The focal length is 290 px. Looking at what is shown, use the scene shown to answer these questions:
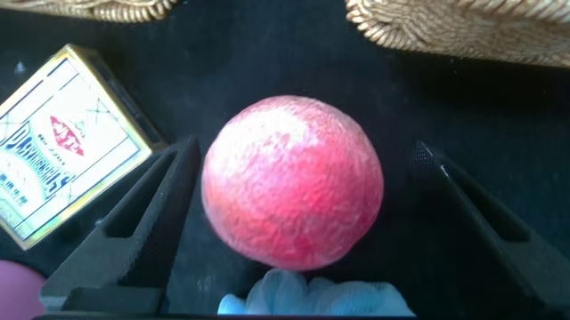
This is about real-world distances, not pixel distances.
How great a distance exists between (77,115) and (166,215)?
0.269 feet

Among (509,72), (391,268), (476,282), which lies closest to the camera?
(476,282)

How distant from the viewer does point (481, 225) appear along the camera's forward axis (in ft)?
0.27

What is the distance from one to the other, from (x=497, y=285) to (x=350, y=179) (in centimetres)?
4.6

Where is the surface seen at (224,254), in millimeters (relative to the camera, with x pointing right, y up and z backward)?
(-33, -52, -164)

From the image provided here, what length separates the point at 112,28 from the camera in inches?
5.49

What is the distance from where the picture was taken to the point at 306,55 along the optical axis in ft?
0.44

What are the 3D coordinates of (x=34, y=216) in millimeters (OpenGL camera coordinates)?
(-129, -28, -148)

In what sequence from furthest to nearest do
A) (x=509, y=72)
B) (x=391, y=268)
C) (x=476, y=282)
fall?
(x=391, y=268), (x=509, y=72), (x=476, y=282)

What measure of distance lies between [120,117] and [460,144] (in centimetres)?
16.0

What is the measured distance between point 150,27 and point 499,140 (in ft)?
0.57

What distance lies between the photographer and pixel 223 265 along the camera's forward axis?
166mm

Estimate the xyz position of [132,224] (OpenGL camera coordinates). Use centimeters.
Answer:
(-4.5, -1.8, -8.6)

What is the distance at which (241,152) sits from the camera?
0.296 feet

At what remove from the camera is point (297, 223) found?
85 millimetres

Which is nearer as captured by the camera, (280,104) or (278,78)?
(280,104)

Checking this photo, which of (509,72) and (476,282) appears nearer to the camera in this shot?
(476,282)

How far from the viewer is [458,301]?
0.16m

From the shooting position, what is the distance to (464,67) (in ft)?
0.42

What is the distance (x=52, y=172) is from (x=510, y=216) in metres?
0.19

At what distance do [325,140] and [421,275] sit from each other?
0.11m

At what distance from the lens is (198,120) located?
0.15m
